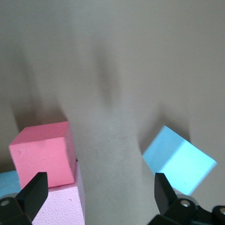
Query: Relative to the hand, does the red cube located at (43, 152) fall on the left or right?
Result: That's left.
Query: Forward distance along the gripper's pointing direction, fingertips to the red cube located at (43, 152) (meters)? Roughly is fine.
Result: 0.03 metres or so.
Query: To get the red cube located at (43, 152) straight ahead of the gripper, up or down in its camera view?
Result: Shift up, then it points at the red cube located at (43, 152).
